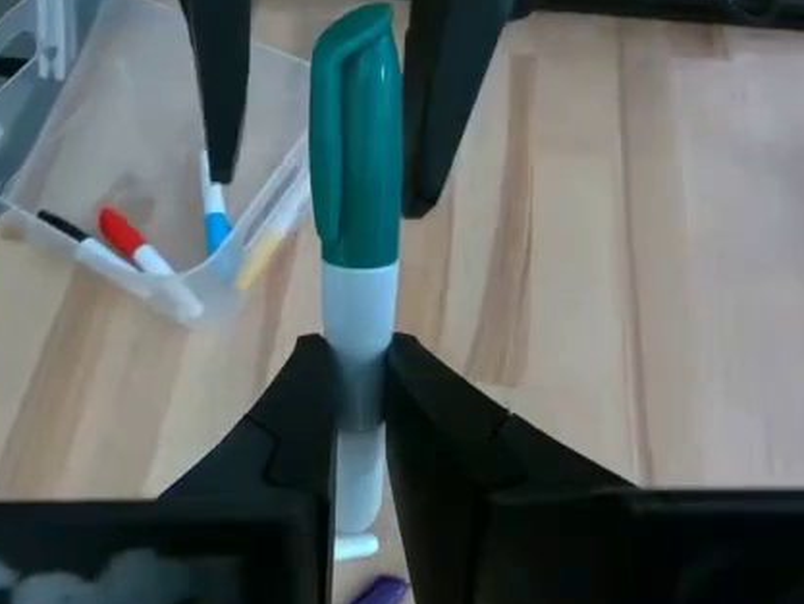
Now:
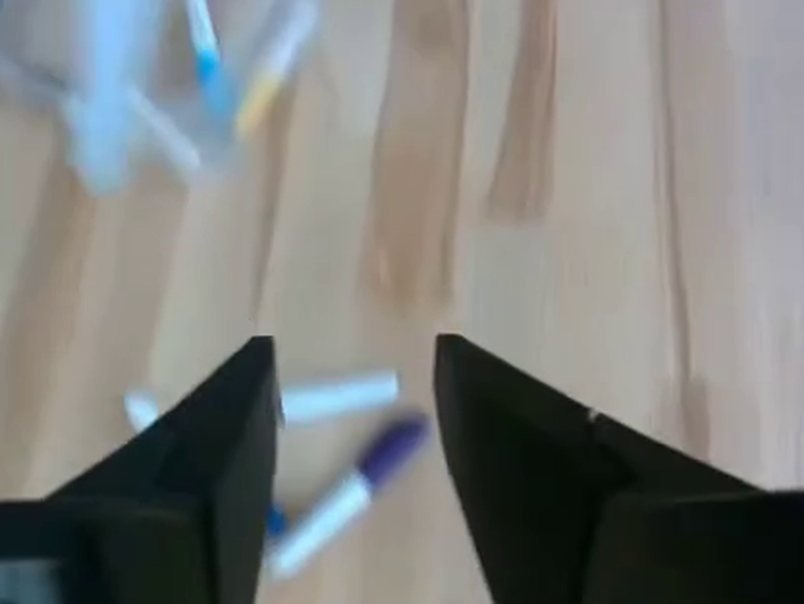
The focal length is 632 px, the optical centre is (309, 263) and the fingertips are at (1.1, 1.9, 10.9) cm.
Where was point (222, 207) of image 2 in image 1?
[220, 354]
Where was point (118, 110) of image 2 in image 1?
[129, 260]
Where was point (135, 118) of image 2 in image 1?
[145, 270]
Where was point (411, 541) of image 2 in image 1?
out of view
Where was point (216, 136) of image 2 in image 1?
[219, 288]
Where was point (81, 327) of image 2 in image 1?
[76, 461]
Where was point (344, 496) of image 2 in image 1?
out of view
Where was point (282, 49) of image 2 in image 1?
[285, 216]
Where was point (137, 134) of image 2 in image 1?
[145, 282]
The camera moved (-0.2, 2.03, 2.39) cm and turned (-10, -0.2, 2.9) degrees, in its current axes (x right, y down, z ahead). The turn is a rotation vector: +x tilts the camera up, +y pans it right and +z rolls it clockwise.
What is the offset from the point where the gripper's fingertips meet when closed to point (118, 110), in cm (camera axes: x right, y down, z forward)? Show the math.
Match in image 1: (129, 260)
Lens distortion: small
Corrected for the turn = (129, 260) rotated by (10, 0.2, -2.9) degrees = (126, 158)
Disparity in y = 158 - 110 = 48 px
Pixels from centre = 158 - 263 = -105 px
Depth = (focal length * move down - pixels from centre * move ahead) / disparity = (632 * 2.03 - (-105) * 2.39) / 48 = (1282.96 - (-250.95)) / 48 = 1533.91 / 48 = 32.0 cm
Right of the camera = (x - centre x) * depth / focal length = (118 - 309) * 32.0 / 632 = -9.7 cm
Down from the camera = (y - centre y) * depth / focal length = (110 - 263) * 32.0 / 632 = -7.7 cm
Offset = (right, down, depth) - fingertips = (-9.7, -7.7, 32.0) - (1.1, 1.9, 10.9) = (-10.8, -9.6, 21.1) cm
Between the fingers? no
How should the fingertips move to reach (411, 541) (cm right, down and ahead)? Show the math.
Match in image 1: out of view, so can't triangulate
Estimated depth ≈ 25.7 cm
Right of the camera = (x - centre x) * depth / focal length = (411 - 309) * 25.7 / 632 = 4.1 cm
Down from the camera = (y - centre y) * depth / focal length = (541 - 263) * 25.7 / 632 = 11.3 cm
Offset = (right, down, depth) - fingertips = (4.1, 11.3, 25.7) - (1.1, 1.9, 10.9) = (3.0, 9.4, 14.8) cm
Between the fingers? no
